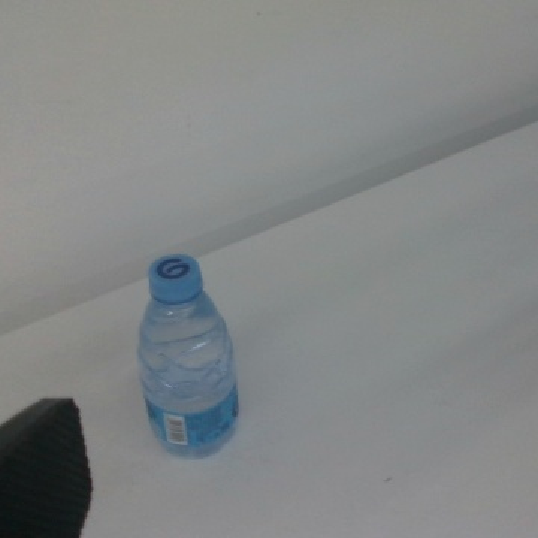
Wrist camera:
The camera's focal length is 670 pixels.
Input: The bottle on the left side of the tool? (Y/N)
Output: Y.
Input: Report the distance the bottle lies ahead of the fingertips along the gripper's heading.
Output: Approx. 29.1 centimetres.
